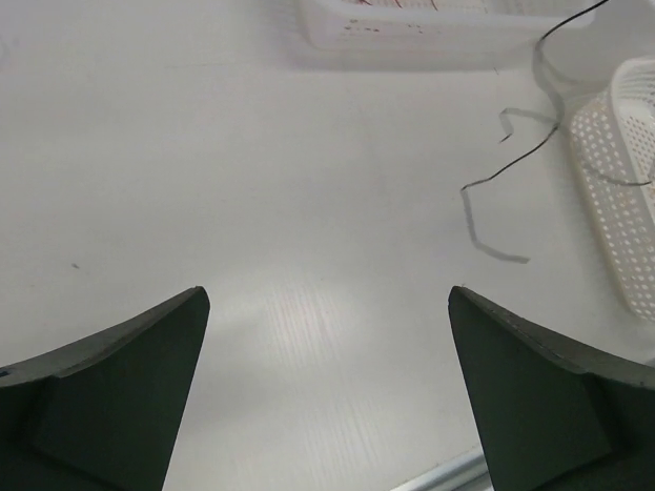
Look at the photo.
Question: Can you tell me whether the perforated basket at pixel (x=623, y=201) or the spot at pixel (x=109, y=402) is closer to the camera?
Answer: spot at pixel (x=109, y=402)

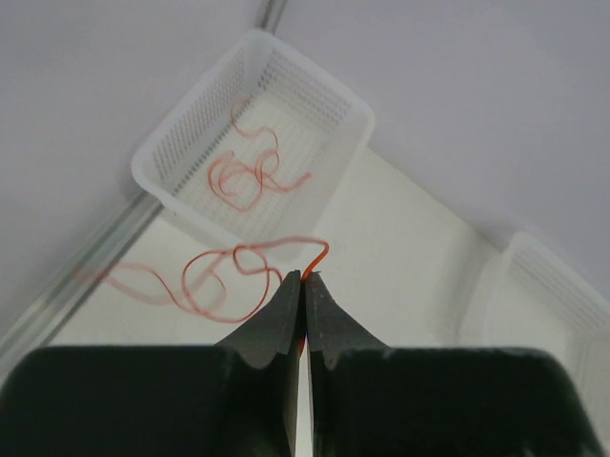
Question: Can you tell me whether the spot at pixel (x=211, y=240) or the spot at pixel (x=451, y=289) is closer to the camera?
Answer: spot at pixel (x=211, y=240)

